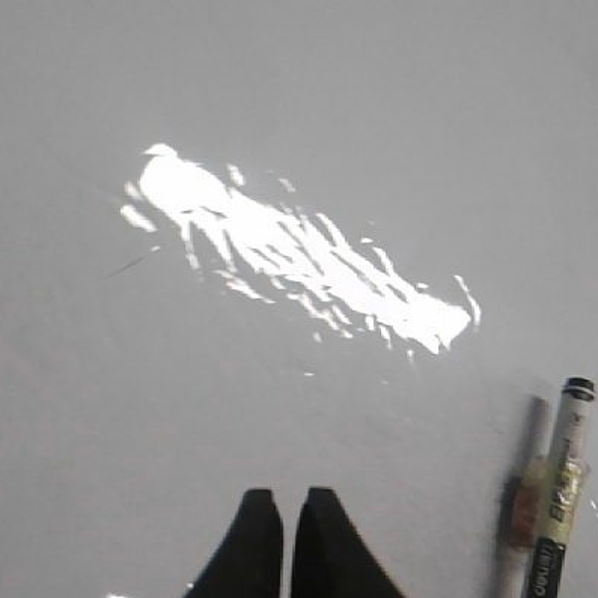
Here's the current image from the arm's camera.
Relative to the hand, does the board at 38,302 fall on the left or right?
Left.
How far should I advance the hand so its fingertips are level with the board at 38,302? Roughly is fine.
~0.16 meters.
